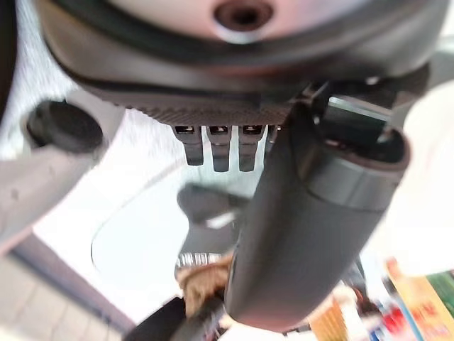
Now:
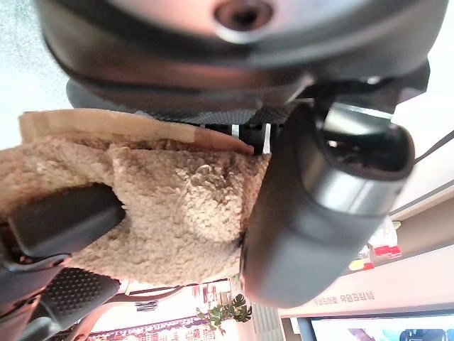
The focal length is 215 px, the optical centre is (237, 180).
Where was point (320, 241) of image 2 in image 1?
moved
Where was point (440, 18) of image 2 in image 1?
on the gripper
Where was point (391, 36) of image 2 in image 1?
on the gripper
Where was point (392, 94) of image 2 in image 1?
on the gripper
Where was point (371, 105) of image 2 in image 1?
moved
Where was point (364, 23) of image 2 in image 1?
on the gripper
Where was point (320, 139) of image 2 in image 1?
on the gripper
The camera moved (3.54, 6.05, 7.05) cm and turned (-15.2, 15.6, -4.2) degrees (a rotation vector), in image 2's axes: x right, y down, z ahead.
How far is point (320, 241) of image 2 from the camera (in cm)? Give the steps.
Same point in image 1: it moved, so can't triangulate
Estimated depth: about 6.7 cm
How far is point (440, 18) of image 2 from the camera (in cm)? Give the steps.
Same point in image 1: it moves with the camera, so can't triangulate
Estimated depth: about 4.4 cm
